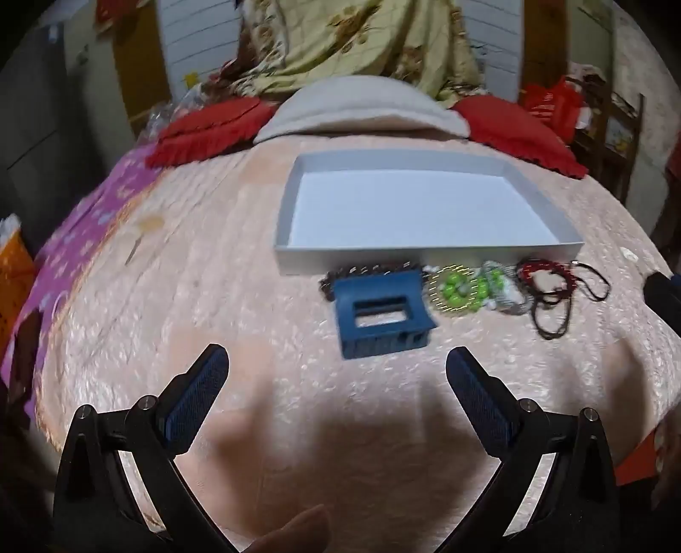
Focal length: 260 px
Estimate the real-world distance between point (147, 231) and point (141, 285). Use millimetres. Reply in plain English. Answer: Measured in 3D, the distance from point (147, 231) to point (141, 285) is 126 mm.
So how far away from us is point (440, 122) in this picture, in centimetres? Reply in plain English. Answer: In this image, the depth of point (440, 122) is roughly 41.3 cm.
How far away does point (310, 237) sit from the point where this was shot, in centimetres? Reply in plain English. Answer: Point (310, 237) appears at a camera distance of 25.8 cm.
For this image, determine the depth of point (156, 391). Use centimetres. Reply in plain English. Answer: The distance between the lens and point (156, 391) is 15.0 cm.
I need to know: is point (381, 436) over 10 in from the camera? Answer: No.
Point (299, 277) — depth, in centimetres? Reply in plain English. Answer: Along the camera's viewing axis, point (299, 277) is 22.4 cm out.
